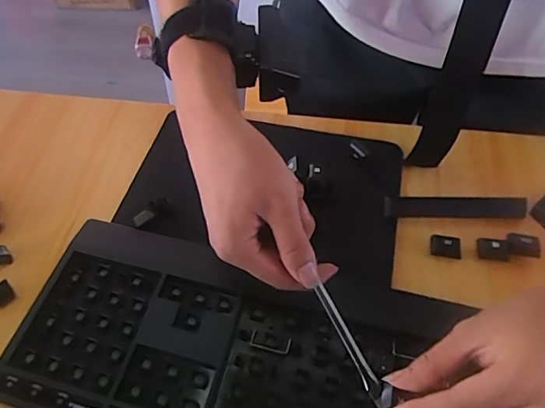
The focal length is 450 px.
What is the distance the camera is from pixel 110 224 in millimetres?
373

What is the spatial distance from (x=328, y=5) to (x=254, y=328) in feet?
0.982

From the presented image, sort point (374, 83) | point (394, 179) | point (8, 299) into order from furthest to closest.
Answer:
point (374, 83) → point (394, 179) → point (8, 299)

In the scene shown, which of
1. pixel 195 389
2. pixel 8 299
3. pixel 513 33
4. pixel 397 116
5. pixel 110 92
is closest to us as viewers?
pixel 195 389

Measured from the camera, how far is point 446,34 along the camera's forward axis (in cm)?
41.0

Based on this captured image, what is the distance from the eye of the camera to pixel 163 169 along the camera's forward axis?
16.36 inches

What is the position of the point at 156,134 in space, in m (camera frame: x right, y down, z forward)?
(-0.119, -0.071, 0.457)

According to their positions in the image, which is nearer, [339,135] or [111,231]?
[111,231]

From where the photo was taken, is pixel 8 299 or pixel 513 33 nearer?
pixel 8 299

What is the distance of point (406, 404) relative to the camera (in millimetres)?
268

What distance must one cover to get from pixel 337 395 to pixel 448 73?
0.259m

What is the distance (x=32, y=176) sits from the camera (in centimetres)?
41.7

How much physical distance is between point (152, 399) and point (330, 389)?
0.385ft

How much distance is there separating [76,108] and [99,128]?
4.3cm

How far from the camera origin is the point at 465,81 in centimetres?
37.2

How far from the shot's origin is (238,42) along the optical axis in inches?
12.52

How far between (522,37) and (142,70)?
149.0 cm

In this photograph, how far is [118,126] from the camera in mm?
463

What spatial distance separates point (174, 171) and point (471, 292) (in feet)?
0.876

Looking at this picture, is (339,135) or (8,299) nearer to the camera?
(8,299)

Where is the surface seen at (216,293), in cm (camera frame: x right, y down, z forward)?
(-4.4, 6.8, 33.8)

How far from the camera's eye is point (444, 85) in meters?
0.377

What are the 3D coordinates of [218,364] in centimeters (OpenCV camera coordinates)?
(-3.8, 10.9, 30.3)
